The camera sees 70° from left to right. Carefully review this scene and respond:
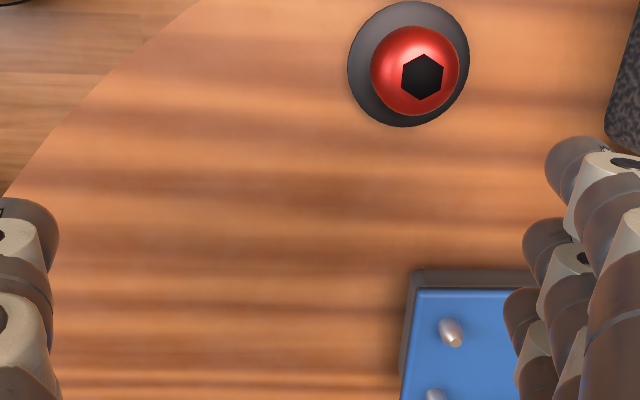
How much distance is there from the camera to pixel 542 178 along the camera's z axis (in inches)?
13.47

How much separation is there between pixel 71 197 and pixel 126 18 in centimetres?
78.8

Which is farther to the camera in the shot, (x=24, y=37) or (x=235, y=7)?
(x=24, y=37)

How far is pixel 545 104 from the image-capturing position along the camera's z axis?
0.318 meters

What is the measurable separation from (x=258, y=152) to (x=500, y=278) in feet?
0.687

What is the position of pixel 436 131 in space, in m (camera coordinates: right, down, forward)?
(0.082, -0.048, 0.323)

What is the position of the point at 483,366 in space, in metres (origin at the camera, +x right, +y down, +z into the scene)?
(0.126, 0.128, 0.352)

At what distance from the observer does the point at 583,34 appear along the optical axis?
0.299m

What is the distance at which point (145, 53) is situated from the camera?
0.961ft

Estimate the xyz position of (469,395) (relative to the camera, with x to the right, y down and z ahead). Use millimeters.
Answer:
(119, 156, 365)

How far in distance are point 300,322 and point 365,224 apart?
4.20 inches

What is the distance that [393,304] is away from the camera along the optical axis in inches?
15.19

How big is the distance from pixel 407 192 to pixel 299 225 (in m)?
0.085

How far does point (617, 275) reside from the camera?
0.079 metres

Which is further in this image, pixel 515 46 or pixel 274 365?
pixel 274 365

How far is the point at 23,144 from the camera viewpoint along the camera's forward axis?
108.5 cm

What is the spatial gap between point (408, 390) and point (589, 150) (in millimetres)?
279

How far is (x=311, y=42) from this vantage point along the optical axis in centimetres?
29.4

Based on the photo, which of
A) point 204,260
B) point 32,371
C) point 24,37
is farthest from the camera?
point 24,37

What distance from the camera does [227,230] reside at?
0.349 meters

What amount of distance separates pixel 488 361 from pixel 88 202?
1.059ft

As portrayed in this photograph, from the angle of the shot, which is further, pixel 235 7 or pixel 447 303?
pixel 447 303

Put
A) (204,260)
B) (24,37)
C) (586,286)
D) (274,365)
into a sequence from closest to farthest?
(586,286), (204,260), (274,365), (24,37)
